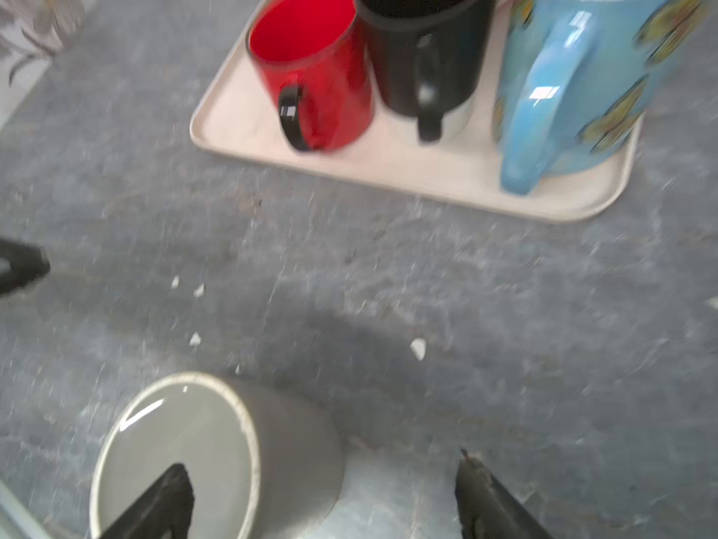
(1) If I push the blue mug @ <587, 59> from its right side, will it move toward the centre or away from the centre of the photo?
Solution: toward the centre
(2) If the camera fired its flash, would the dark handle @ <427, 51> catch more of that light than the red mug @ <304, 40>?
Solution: yes
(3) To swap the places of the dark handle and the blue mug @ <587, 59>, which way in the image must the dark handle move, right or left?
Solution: right
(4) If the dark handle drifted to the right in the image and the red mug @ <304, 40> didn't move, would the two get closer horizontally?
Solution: no
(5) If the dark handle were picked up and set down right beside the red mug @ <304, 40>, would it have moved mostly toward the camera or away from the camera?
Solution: away from the camera
